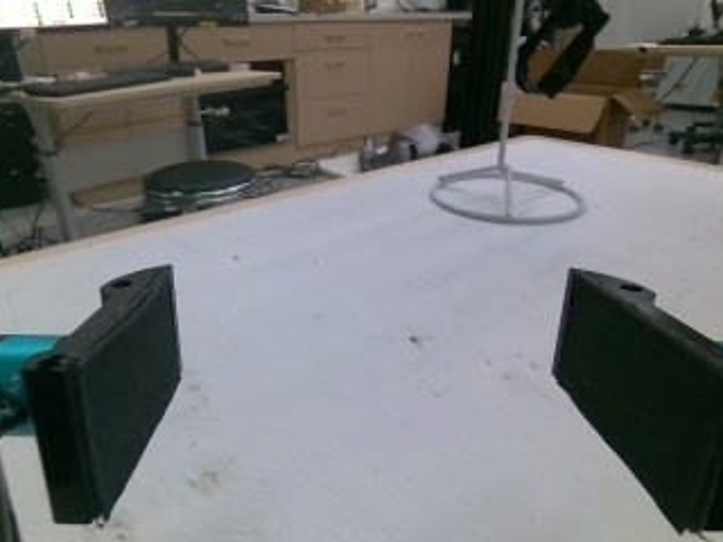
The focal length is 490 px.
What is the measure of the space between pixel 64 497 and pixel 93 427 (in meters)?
0.011

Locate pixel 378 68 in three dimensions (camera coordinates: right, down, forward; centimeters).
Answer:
(10.2, -129.3, 315.1)

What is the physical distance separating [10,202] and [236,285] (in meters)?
2.497

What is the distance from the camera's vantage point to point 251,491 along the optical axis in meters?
0.175

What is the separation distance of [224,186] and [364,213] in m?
0.899

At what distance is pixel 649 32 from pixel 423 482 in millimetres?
4158

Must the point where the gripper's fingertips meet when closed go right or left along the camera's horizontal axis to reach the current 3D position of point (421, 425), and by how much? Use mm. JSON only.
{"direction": "right", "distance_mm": 25}

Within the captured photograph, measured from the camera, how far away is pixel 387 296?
1.003 feet

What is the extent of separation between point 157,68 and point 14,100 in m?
0.525

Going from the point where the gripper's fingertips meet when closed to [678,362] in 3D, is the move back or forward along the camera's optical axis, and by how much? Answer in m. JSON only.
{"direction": "back", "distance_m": 0.040}

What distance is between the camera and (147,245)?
14.58 inches

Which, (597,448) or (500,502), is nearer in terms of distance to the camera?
(500,502)

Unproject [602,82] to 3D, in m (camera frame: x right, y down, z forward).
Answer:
(1.031, -0.815, 2.201)

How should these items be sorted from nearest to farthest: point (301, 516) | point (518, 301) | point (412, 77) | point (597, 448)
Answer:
point (301, 516) → point (597, 448) → point (518, 301) → point (412, 77)

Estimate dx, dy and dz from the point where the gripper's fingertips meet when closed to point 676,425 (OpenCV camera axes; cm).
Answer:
(4.5, 1.5, -4.0)

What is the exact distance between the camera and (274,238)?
385 millimetres

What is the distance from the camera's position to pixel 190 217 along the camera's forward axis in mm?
425

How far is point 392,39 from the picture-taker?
10.280 ft

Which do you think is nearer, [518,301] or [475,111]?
[518,301]

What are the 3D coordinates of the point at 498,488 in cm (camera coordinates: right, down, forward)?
(4.9, 7.9, 18.2)

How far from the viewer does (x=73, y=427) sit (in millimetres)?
62

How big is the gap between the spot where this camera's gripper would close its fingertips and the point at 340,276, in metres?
0.214

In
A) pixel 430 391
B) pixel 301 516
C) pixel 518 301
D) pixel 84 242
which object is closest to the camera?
pixel 301 516

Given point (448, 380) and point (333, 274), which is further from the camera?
point (333, 274)

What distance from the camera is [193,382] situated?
0.228 meters

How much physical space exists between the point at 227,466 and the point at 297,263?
0.179m

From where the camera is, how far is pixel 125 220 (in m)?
2.139
